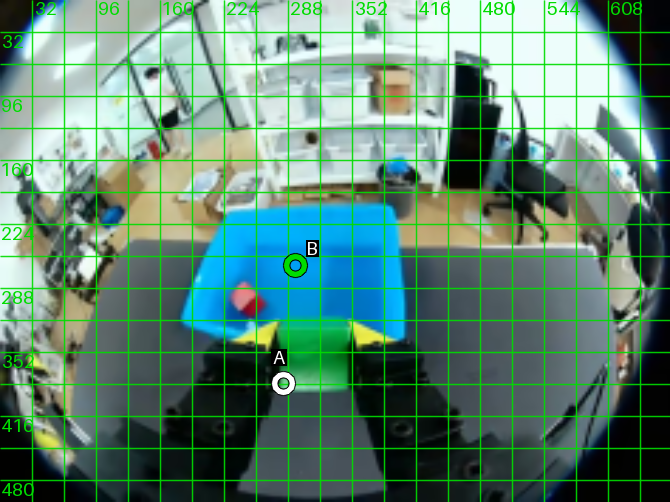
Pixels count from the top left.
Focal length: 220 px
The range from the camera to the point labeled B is 299 mm.
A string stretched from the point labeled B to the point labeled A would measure 215 mm.
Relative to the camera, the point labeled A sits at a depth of 88 mm.
